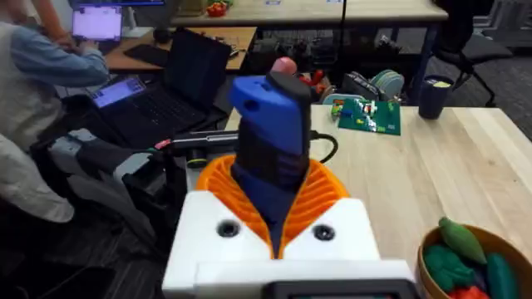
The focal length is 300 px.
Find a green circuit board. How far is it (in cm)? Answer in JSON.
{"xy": [366, 115], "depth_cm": 88.4}
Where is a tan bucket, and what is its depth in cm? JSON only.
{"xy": [428, 248], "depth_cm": 44.5}
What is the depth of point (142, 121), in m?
0.916
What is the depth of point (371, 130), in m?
0.811
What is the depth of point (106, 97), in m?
1.036
